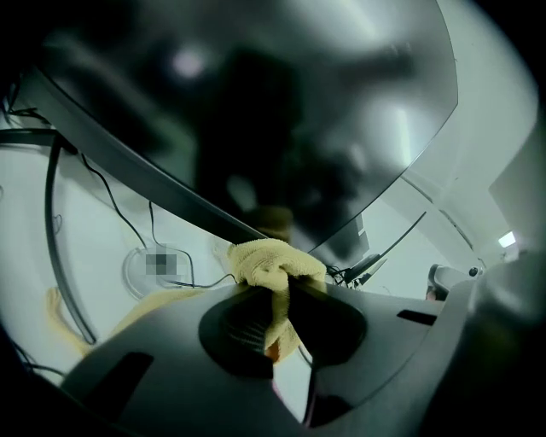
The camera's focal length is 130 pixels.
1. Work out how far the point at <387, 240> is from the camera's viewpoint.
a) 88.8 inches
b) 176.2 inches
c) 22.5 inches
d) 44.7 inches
a
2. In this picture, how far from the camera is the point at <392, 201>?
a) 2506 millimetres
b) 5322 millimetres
a
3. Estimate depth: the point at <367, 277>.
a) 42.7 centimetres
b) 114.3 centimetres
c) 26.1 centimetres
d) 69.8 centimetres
b
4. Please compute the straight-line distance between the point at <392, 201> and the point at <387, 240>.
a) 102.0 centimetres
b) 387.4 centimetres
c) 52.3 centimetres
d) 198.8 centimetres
a
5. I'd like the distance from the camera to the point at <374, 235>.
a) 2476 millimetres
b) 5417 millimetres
a
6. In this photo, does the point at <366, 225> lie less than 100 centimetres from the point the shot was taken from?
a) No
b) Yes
a
